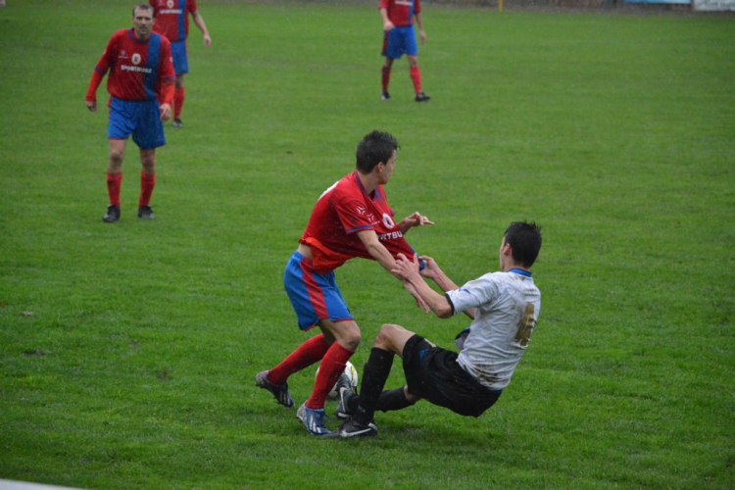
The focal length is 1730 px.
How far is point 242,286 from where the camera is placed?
16.9 meters

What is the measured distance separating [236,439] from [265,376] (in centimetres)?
129

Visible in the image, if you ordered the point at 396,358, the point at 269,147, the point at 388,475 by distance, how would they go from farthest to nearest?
the point at 269,147 → the point at 396,358 → the point at 388,475

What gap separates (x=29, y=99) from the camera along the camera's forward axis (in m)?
33.8

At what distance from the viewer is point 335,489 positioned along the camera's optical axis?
920 centimetres

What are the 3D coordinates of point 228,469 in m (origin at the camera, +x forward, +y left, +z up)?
(9.62, 0.77, -1.25)

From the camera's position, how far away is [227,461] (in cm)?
983

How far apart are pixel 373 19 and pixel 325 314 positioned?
5361cm

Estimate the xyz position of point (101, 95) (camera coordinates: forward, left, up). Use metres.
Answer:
(35.56, 5.48, 3.08)

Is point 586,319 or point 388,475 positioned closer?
point 388,475

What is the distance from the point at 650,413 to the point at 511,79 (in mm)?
30598

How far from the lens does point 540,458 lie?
34.0 ft

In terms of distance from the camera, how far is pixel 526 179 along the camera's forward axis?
25141mm

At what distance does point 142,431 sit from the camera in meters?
10.6

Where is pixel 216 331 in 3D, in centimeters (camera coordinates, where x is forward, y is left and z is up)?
(1455, 128, -73)

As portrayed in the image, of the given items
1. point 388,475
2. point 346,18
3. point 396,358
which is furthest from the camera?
point 346,18

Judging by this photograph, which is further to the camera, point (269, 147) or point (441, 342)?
point (269, 147)

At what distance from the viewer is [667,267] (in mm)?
18406

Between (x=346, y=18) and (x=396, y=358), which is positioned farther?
(x=346, y=18)

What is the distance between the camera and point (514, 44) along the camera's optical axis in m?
53.1

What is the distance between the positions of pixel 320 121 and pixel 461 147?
4287 millimetres

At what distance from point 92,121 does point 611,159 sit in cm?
970

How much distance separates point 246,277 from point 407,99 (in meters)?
20.2
